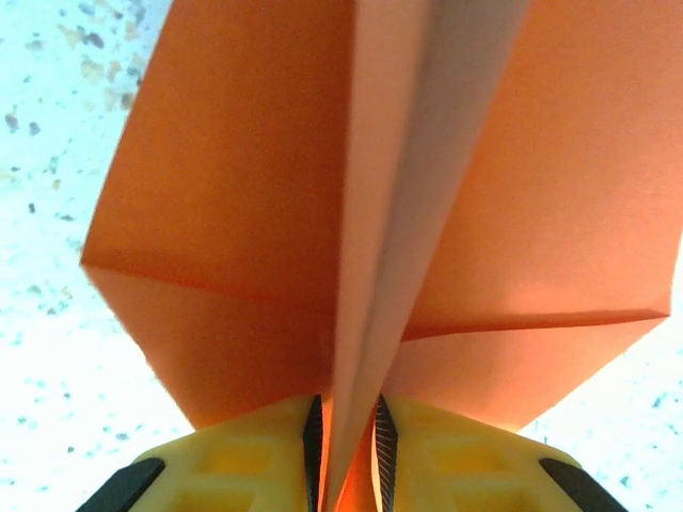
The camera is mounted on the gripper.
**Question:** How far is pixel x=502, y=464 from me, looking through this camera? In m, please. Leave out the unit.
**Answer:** 0.062

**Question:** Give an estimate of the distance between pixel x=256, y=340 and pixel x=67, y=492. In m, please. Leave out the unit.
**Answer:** 0.063

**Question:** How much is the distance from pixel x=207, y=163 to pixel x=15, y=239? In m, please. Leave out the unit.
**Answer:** 0.038

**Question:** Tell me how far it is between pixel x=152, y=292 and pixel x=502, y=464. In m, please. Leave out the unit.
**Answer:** 0.070

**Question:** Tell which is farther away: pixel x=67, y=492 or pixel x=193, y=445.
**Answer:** pixel x=67, y=492

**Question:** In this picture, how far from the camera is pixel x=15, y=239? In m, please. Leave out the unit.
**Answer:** 0.076

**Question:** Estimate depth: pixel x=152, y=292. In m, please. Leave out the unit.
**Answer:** 0.084

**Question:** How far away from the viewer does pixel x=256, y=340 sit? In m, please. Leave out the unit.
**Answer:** 0.091

